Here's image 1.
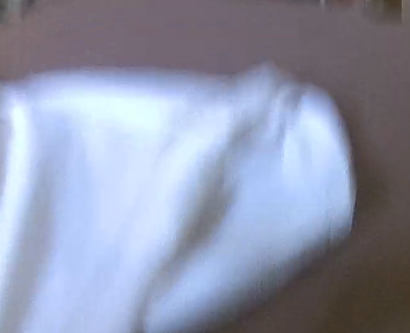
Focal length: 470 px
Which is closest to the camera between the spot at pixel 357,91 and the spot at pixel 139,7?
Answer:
The spot at pixel 357,91
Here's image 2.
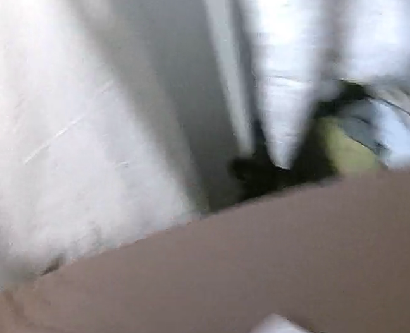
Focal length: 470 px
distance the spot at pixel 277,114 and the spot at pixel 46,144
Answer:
~40.2 cm
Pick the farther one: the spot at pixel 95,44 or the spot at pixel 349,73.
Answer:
The spot at pixel 349,73
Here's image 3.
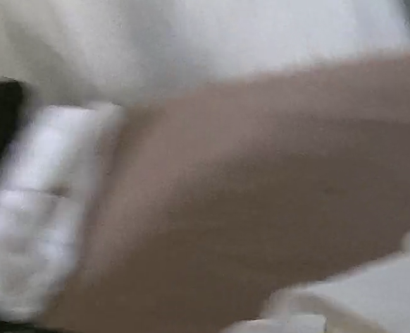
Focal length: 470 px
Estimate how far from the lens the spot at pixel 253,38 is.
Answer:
~67.8 cm
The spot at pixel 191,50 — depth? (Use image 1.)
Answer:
~47.3 cm
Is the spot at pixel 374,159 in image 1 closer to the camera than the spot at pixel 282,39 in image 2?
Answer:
Yes
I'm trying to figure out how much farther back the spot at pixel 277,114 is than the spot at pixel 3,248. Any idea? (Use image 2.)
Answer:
~14.5 cm
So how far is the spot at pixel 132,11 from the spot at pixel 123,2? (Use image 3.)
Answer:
~1.9 cm
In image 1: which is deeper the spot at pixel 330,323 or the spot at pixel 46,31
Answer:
The spot at pixel 46,31
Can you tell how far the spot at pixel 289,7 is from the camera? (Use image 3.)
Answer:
~65.2 cm
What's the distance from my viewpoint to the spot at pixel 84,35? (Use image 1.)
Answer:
~60.2 cm
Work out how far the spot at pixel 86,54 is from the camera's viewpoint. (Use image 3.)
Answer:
~67.6 cm
